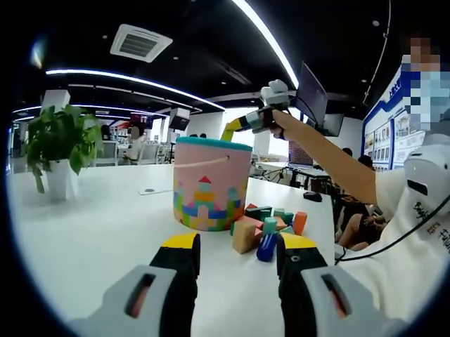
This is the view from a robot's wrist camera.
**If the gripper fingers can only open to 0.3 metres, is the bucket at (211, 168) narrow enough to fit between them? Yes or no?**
Yes

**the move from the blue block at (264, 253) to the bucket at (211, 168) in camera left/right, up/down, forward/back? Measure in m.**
left 0.097 / up 0.149 / forward 0.065

